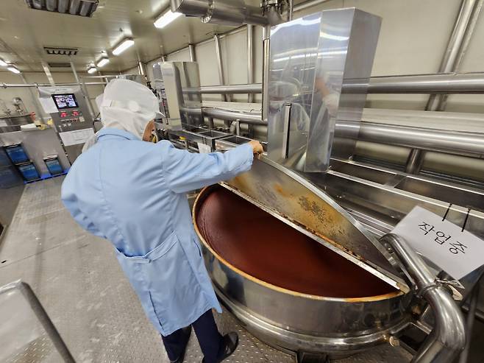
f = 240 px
Distance of the large stainless steel vat from the lens (inches)? Round it. Digits only. Answer: 47
